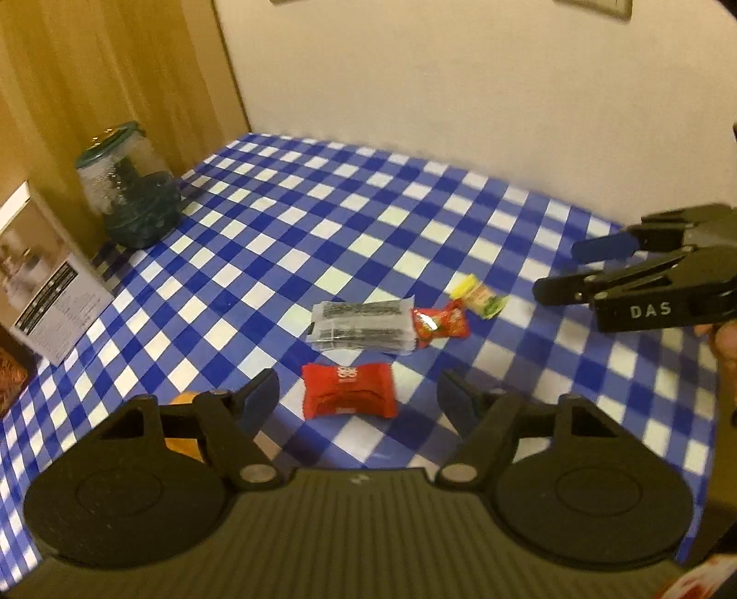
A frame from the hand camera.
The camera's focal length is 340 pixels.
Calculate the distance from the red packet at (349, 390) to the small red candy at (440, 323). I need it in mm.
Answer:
Around 85mm, point to point.
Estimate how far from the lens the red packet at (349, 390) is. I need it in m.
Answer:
0.232m, roughly.
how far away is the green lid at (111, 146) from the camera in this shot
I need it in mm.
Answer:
I'd estimate 296mm.
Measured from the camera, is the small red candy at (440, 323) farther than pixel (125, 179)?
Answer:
No.
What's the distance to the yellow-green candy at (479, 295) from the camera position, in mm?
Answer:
Looks like 278mm.
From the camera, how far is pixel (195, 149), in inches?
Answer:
I'd estimate 19.9in.
